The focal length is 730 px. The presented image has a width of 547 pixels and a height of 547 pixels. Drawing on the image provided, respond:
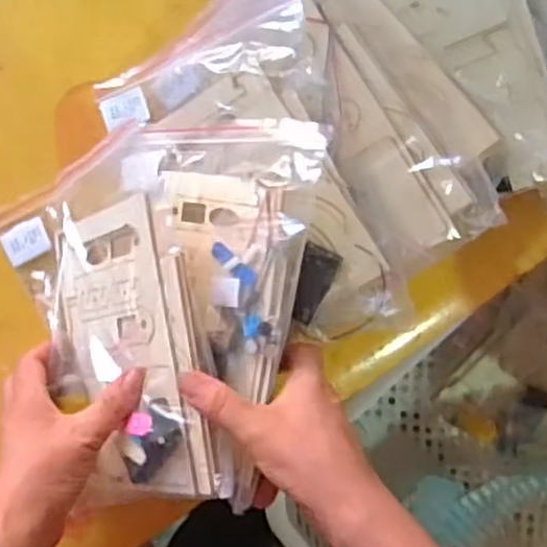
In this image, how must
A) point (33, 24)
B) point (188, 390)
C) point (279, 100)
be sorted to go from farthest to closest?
point (33, 24)
point (279, 100)
point (188, 390)

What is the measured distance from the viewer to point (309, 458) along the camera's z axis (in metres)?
0.453

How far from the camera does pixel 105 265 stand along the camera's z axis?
555 mm

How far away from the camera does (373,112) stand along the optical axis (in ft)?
1.723

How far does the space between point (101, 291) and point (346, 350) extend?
0.671 ft

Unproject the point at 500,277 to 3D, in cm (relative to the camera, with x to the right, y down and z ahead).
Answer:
(18.6, 0.1, 62.0)

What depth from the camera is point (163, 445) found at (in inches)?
19.46

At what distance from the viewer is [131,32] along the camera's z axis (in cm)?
61.1

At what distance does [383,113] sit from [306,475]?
25.3cm

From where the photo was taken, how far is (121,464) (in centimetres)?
52.6

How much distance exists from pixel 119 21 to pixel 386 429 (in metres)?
0.646

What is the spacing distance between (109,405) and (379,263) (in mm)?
216

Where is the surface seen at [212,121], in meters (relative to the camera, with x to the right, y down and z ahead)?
(-0.048, -0.119, 0.556)

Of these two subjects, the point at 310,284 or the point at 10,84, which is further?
the point at 10,84

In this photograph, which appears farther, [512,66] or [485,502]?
[485,502]

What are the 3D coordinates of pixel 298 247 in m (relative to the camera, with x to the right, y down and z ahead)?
(0.016, -0.018, 0.498)

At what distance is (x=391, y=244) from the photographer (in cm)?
53.0

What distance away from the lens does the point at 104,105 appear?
60.0 centimetres

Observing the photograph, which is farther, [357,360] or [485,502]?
[485,502]

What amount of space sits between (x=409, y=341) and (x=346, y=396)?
0.229 ft

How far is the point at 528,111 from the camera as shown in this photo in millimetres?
548

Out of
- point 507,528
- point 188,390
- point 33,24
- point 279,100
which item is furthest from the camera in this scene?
point 507,528

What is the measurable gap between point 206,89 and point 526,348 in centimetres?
55.3
